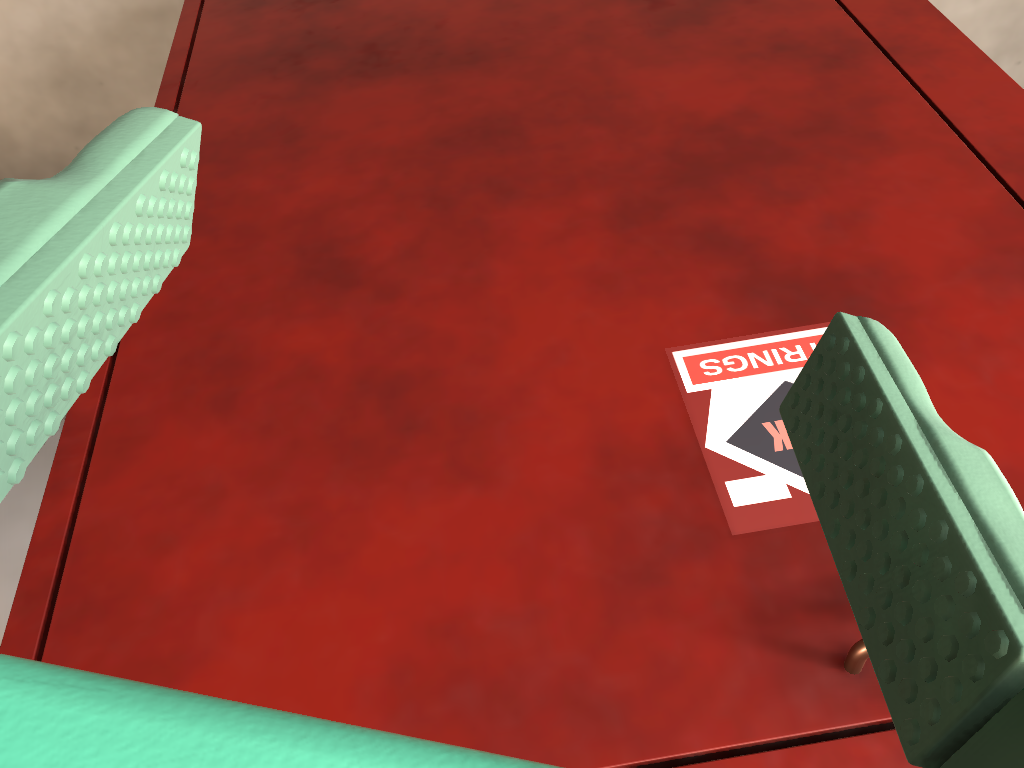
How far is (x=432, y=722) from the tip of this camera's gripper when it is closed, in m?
0.314

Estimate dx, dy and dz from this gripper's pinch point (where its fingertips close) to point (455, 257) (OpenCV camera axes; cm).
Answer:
(-4.2, -7.4, 48.8)

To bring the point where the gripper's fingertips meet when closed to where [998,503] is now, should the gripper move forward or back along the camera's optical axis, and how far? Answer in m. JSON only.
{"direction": "back", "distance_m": 0.034}

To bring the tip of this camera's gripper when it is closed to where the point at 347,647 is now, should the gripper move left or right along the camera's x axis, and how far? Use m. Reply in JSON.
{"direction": "left", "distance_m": 0.082}

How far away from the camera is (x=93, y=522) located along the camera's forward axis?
1.644ft

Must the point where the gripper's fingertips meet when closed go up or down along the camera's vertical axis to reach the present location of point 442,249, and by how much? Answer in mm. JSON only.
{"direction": "up", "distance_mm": 81}

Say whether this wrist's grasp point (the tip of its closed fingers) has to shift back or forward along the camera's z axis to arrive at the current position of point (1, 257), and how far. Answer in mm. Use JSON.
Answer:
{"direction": "back", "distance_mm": 55}

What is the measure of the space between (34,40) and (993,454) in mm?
1197

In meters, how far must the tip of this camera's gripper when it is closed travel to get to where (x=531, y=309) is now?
0.444

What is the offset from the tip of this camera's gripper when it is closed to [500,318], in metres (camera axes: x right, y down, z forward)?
(-0.009, -0.026, 0.440)

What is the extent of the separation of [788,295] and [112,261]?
522mm

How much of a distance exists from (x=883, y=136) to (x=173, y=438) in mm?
566

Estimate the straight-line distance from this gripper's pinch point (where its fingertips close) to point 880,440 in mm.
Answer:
61

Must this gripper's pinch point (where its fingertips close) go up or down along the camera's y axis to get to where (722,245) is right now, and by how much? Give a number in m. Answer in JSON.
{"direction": "up", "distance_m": 0.080}

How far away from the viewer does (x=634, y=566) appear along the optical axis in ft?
1.476

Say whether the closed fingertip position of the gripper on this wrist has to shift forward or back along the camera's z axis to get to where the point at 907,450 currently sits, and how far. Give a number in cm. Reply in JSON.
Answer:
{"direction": "back", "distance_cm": 2.7}

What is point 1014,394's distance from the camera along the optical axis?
1.648ft

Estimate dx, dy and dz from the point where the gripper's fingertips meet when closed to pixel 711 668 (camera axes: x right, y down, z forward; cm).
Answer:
(9.2, 15.0, 26.5)

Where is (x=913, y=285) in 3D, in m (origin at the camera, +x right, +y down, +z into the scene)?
(0.260, -0.064, 0.570)

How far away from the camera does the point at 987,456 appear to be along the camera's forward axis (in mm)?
120
